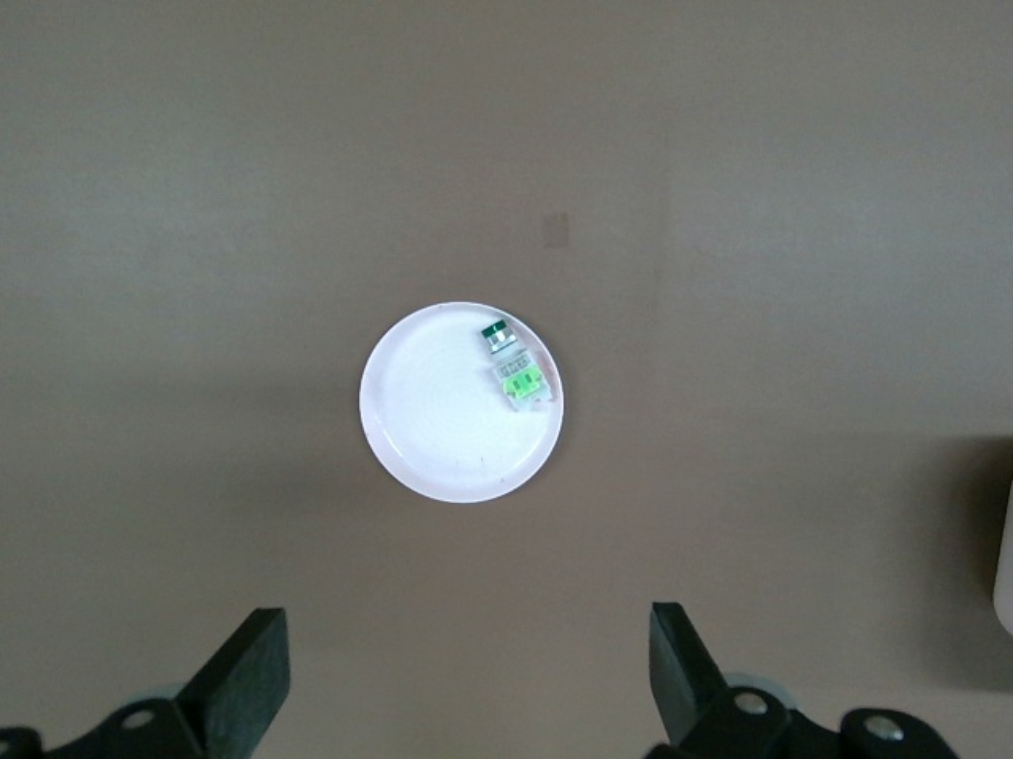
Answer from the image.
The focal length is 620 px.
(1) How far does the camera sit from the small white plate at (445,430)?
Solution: 57.6 cm from the camera.
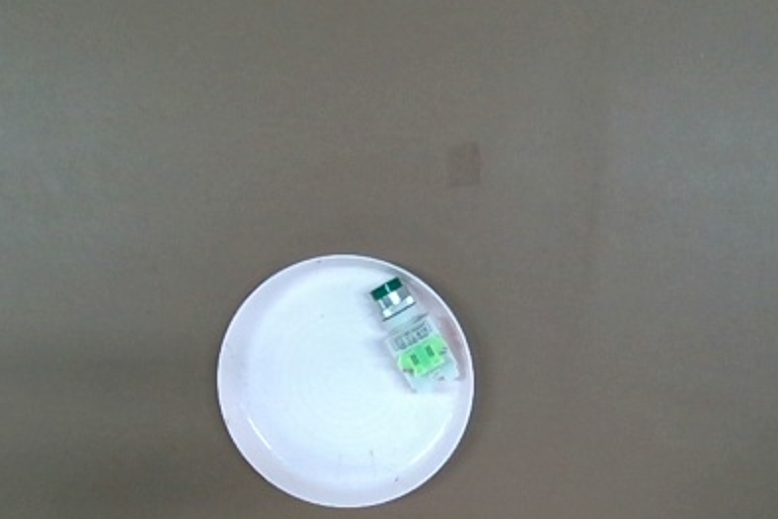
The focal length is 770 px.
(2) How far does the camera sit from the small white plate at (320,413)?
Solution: 57.1 cm from the camera.
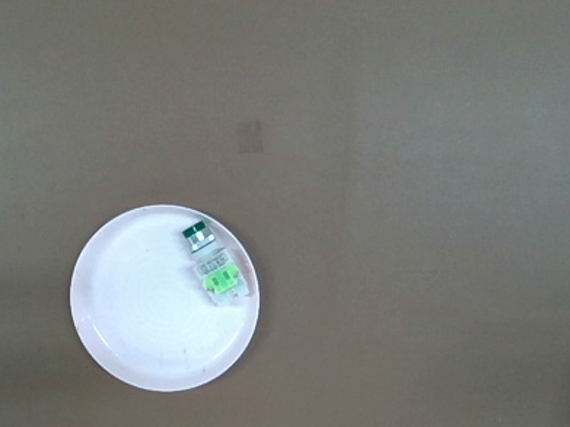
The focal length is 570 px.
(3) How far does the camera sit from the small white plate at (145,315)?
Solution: 57.0 cm from the camera.
